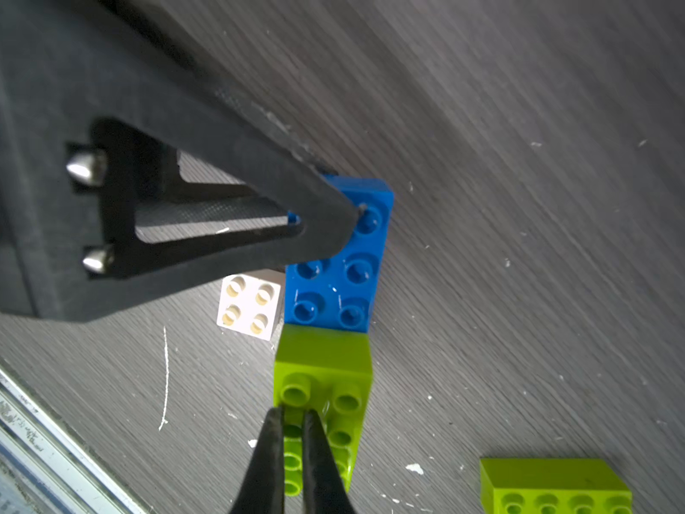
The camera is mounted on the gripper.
**Question:** Compute the norm of the vector from the lime-green brick at <325, 369> to the surface at <226, 374>. Measure in cm. Return JSON.
**Answer:** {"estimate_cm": 12.3}

**Question:** Give me the range from the camera to the blue brick at <344, 267>. Measure in cm. Return JSON.
**Answer:** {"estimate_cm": 8.9}

**Question:** the surface at <226, 374> or the surface at <208, 27> nearer to camera
Return JSON.
**Answer:** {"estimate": "surface at <208, 27>"}

**Question:** Say which is more distant from the camera: the loose white brick at <248, 307> or the lime-green brick at <325, 369>. Return JSON.
**Answer:** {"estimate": "loose white brick"}

**Question:** How far into the scene is the surface at <518, 201>, counting from the camera in cm? Return JSON.
**Answer:** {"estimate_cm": 15.0}

